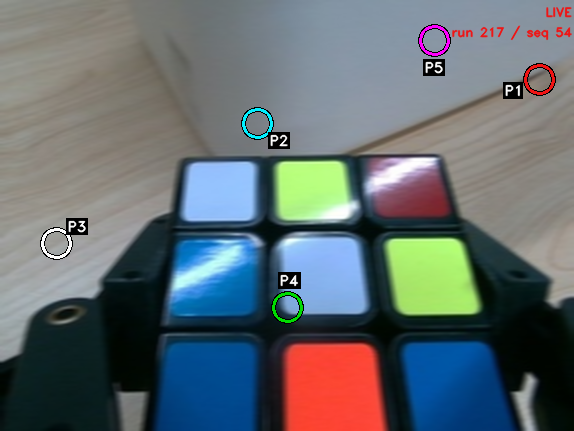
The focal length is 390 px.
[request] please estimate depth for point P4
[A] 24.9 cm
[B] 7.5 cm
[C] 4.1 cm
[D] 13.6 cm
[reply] [B] 7.5 cm
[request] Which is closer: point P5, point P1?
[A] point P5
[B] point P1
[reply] [A] point P5
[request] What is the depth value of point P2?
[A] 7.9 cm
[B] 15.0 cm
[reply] [B] 15.0 cm
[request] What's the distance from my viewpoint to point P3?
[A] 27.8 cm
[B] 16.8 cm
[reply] [B] 16.8 cm
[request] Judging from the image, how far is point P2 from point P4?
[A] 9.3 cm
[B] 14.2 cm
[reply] [A] 9.3 cm
